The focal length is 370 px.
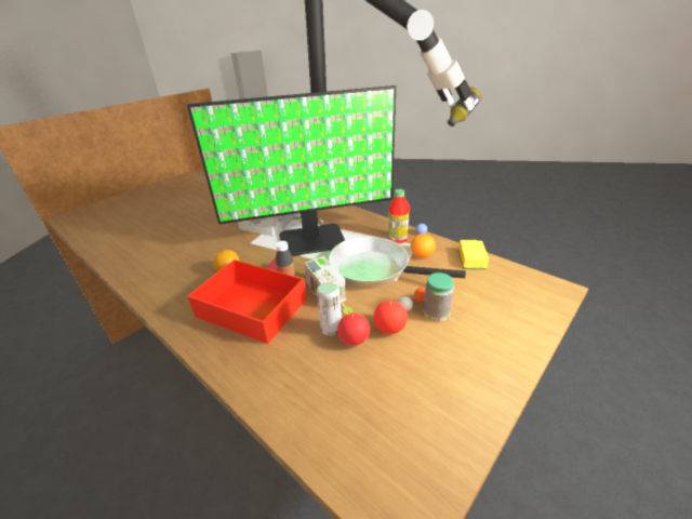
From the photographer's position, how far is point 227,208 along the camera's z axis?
1152mm

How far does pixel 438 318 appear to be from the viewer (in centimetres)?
92.3

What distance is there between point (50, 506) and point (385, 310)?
142.7 centimetres

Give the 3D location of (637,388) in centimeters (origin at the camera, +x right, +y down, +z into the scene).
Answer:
(125.8, 55.8, 158.8)

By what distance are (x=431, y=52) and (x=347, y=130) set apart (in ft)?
1.165

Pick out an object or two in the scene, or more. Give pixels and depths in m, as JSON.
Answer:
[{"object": "bin", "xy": [249, 298], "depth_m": 1.038}, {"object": "jar", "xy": [438, 296], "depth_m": 0.884}, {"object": "monitor", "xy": [297, 157], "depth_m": 1.116}, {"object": "pan", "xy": [376, 263], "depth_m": 1.154}]

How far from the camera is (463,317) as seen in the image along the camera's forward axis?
0.946m

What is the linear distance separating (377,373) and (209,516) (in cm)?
93.1

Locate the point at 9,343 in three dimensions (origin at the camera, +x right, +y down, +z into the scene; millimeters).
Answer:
(-1806, 449, 1972)

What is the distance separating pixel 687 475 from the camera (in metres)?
1.296

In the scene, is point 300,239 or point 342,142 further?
point 300,239

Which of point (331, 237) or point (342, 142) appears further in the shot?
point (331, 237)

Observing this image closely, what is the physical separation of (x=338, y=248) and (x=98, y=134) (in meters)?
1.207

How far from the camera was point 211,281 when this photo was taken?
101.2 centimetres

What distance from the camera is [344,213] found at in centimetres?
145.2

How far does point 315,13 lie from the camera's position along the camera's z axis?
1146 mm

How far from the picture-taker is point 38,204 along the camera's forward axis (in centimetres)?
149.4

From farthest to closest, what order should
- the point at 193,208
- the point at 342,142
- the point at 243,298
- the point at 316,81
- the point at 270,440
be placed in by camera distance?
the point at 193,208, the point at 316,81, the point at 342,142, the point at 243,298, the point at 270,440
